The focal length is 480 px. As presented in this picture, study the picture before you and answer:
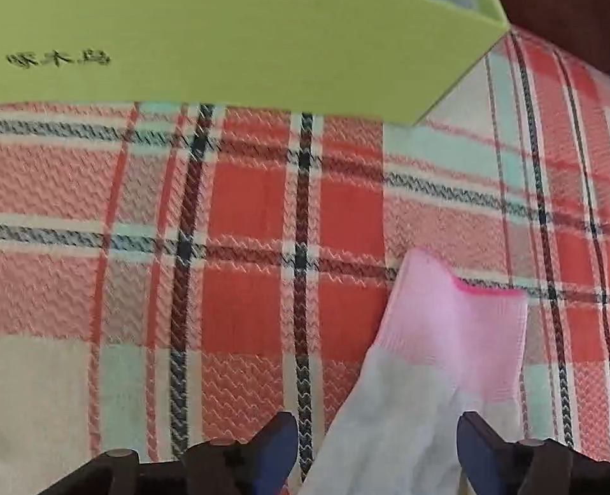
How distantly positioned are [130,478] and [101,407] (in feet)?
0.291

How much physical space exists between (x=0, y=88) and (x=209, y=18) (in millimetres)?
102

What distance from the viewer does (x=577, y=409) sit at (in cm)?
22.6

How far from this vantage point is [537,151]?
283mm

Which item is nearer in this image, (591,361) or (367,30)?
(367,30)

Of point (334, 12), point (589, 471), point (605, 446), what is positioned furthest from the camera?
point (605, 446)

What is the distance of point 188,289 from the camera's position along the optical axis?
185mm

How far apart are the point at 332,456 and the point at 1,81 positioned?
21.3cm

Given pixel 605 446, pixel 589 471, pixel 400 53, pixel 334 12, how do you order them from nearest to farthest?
pixel 589 471 < pixel 334 12 < pixel 400 53 < pixel 605 446

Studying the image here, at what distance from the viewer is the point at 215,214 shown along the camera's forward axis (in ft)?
0.655

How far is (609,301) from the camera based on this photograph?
26.5 cm

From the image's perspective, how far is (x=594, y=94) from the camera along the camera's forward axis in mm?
333

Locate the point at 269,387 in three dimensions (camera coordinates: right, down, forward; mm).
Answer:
(-15, 55, 181)

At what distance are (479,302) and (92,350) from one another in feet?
0.575

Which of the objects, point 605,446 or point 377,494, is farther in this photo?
point 605,446

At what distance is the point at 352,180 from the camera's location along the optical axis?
0.746ft

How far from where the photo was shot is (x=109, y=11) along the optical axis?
5.86 inches

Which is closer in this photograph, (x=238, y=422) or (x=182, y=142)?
(x=238, y=422)

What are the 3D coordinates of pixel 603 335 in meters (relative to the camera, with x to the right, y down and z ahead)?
(0.187, 0.052, 0.252)

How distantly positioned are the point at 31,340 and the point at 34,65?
0.111 m

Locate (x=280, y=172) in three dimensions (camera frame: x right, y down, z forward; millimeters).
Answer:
(-12, -34, 216)

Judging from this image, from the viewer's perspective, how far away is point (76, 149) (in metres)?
0.189

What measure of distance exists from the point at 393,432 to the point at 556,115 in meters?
0.257
